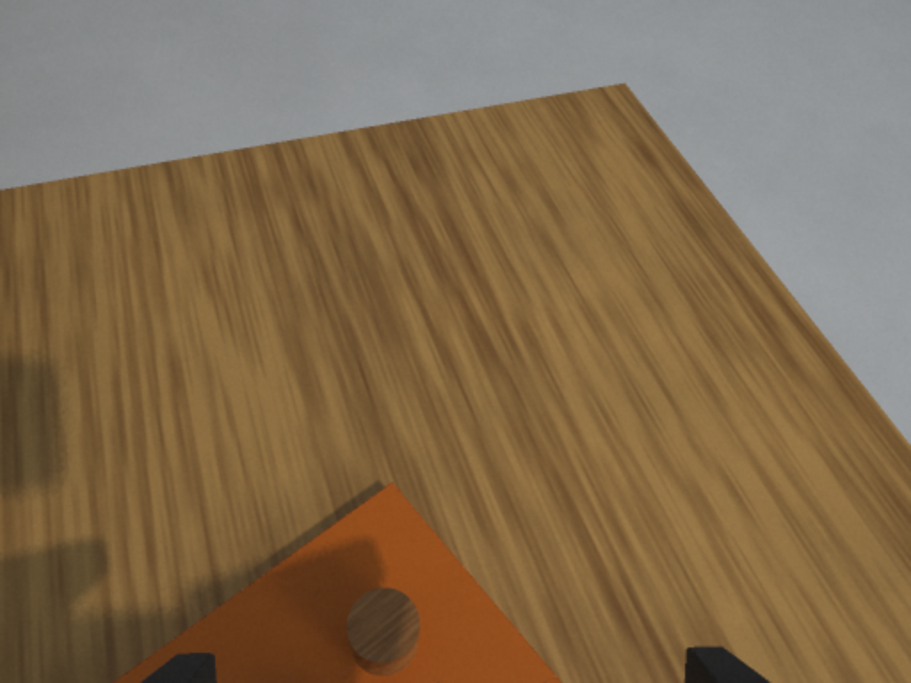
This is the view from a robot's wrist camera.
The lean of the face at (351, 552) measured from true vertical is 90 deg.
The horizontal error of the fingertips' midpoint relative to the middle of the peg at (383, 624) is 0.032 metres.
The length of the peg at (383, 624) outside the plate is 0.015 metres.
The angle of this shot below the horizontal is 54 deg.
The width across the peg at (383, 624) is 0.019 metres.
